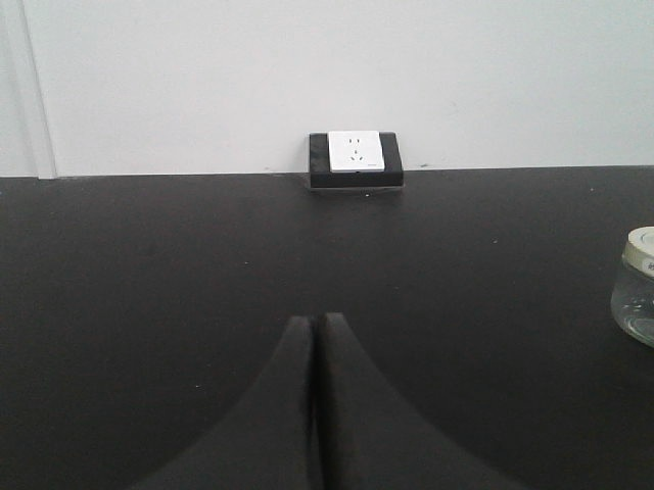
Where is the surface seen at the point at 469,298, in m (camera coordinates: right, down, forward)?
(0.147, 0.072, 0.476)

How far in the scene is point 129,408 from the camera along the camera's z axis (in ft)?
1.139

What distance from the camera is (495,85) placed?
82.5 cm

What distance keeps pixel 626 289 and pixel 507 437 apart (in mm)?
175

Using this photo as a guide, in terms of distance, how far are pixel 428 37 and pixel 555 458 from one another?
652mm

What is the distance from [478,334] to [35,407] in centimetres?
34.0

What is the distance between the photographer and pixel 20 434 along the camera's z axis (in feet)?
1.067

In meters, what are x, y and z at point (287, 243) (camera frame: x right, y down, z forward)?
(-0.032, 0.025, 0.598)

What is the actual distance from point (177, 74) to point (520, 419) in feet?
2.247

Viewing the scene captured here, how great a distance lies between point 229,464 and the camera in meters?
0.062

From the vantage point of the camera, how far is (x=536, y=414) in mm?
338

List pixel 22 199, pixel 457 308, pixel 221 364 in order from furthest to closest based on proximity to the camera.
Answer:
pixel 22 199, pixel 457 308, pixel 221 364

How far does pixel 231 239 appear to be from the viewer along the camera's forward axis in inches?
23.92

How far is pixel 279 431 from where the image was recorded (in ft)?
0.232

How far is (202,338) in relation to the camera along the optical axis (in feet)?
1.382

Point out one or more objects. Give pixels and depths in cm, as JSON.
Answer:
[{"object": "socket box", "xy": [357, 155], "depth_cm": 79.2}, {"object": "glassware", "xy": [636, 296], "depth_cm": 39.8}]

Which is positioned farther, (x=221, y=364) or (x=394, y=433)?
(x=221, y=364)
